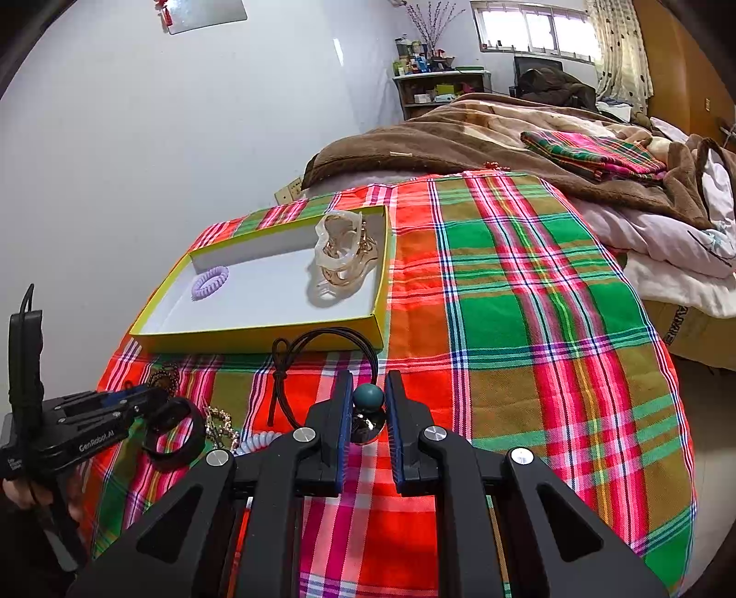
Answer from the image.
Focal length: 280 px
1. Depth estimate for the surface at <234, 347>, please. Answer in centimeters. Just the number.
20.9
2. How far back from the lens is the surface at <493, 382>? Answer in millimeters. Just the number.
152
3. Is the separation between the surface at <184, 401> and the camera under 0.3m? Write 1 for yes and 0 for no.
1
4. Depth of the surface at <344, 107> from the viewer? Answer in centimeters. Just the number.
135.8
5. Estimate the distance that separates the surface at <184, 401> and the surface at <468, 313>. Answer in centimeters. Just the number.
22.7
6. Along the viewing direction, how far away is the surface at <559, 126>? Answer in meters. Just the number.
0.665
